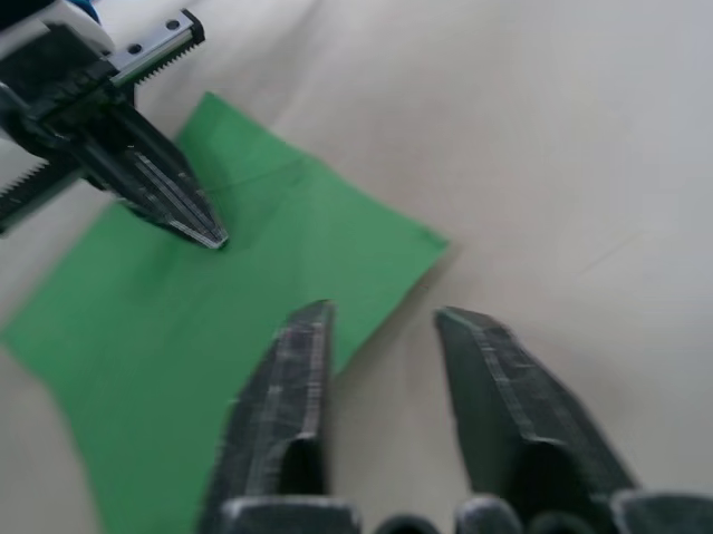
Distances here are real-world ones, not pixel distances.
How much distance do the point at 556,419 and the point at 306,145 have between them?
0.152 meters

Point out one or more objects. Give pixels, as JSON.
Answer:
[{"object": "green sheet", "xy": [223, 323]}]

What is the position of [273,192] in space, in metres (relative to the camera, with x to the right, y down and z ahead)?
(-0.034, -0.031, 0.181)

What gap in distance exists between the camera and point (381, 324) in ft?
0.453

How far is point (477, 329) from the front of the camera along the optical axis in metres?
0.080

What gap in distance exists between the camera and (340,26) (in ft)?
0.690

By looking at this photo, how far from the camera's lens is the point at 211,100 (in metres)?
0.221

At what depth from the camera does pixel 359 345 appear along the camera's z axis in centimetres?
13.3

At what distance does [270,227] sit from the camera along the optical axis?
0.575ft

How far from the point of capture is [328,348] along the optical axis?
0.077 m

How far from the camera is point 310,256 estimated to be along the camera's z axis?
161 mm

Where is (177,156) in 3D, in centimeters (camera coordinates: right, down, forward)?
(-7.2, -4.4, 17.5)

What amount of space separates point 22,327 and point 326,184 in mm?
171

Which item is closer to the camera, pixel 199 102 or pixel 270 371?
pixel 270 371

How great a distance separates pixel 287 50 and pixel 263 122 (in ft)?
0.151

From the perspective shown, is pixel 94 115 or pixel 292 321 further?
pixel 94 115

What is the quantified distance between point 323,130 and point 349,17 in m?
0.070

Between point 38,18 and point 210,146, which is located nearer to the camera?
point 38,18
